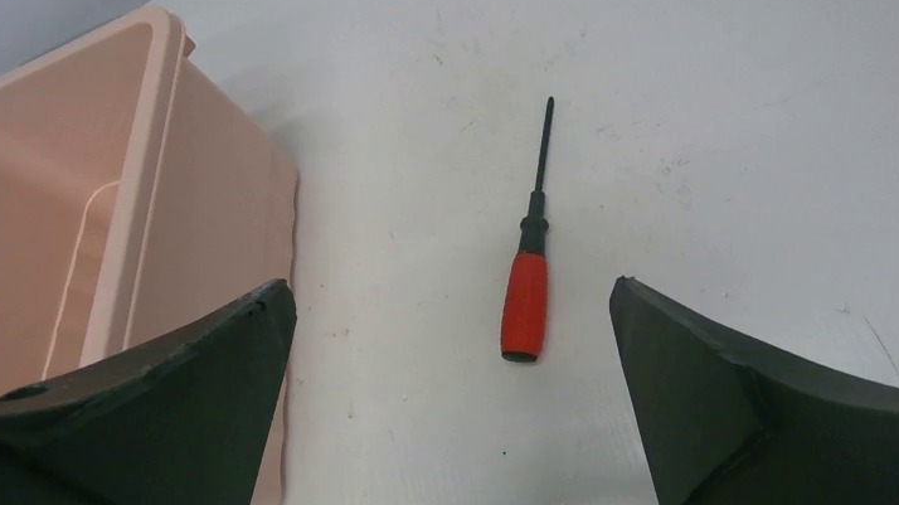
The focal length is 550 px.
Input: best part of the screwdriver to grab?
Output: By the thick handle.
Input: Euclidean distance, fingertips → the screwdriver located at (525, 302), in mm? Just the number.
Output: 139
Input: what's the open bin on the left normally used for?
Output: It's normally used for holding or storing items.
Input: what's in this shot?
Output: A screwdriver with a red handle lies on a scuffed white surface between two dark gripper fingers, with a pinkish plastic bin on the left.
